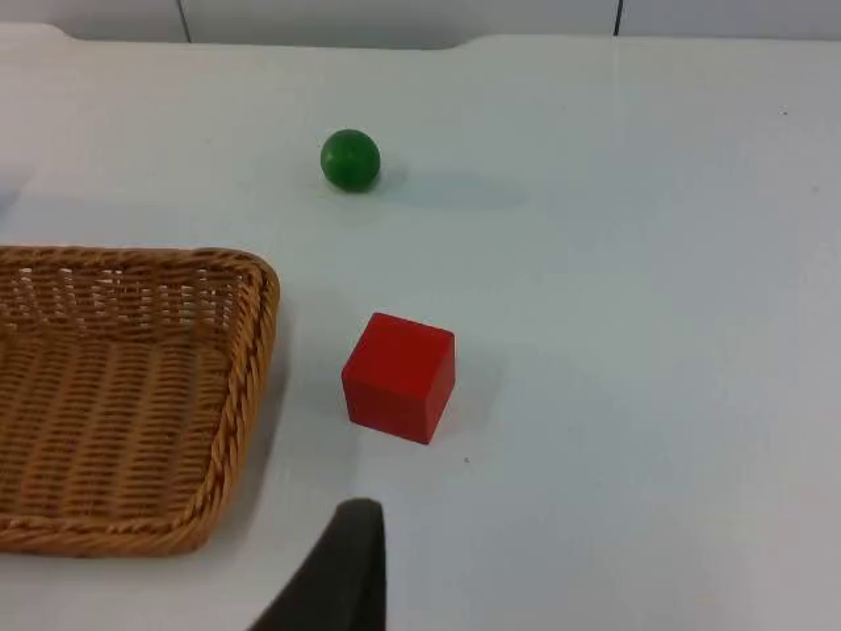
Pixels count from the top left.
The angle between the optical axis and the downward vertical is 42 deg.
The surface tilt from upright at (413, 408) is 1 deg.
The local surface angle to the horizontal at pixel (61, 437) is 3 deg.
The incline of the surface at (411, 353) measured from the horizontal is 1 deg.
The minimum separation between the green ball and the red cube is 6 inches.
